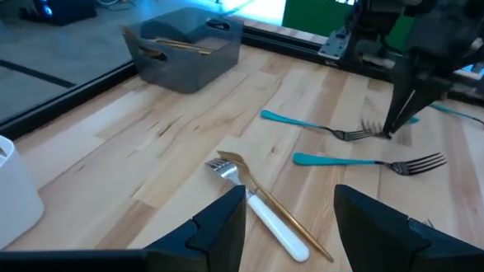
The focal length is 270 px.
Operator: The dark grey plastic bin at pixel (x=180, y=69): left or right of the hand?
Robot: Left, judging by the image.
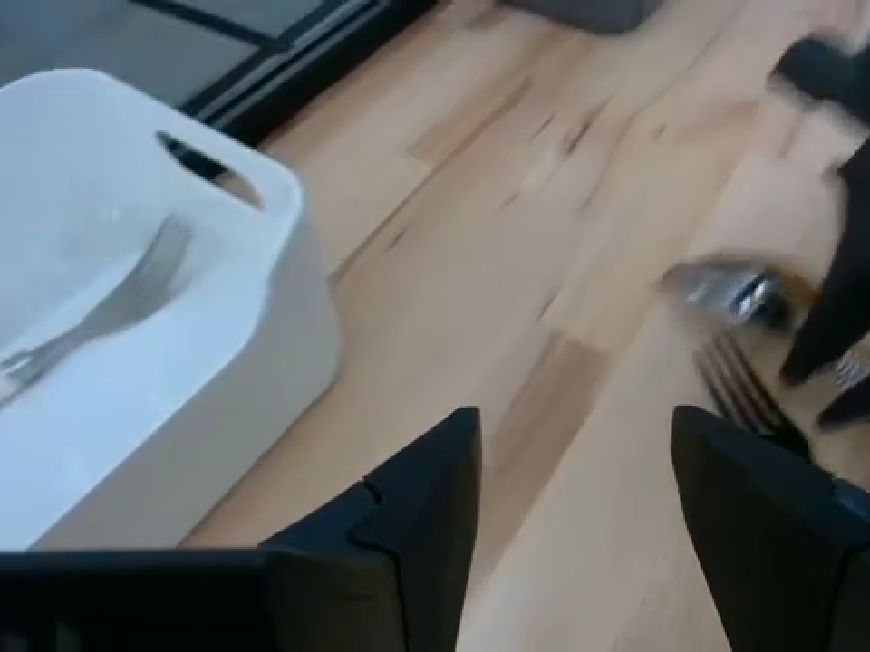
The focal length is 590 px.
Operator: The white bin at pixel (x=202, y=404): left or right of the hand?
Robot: Left, judging by the image.
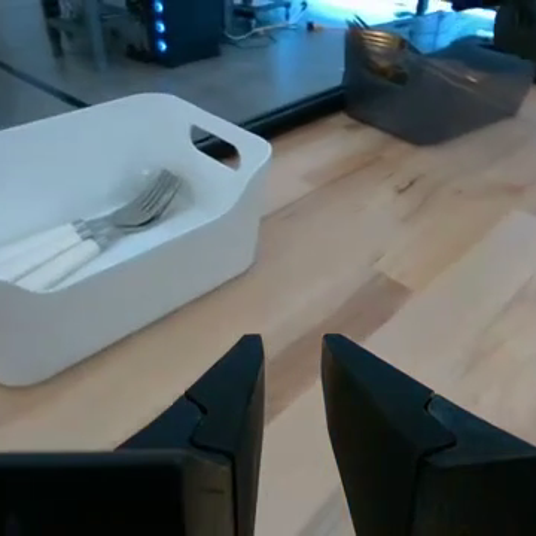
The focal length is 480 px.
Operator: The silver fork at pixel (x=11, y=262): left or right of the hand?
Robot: Left, judging by the image.
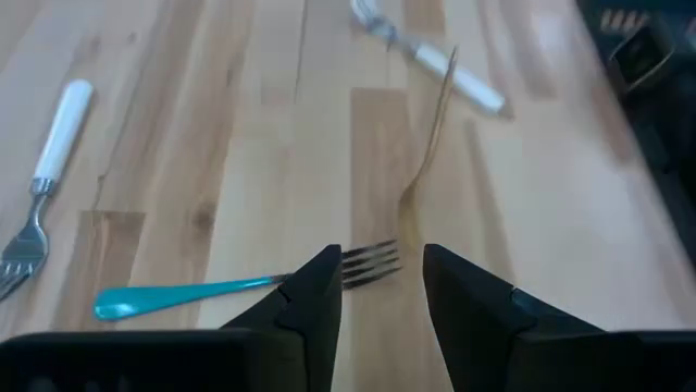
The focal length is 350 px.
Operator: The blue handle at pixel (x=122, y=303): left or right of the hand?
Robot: Left, judging by the image.
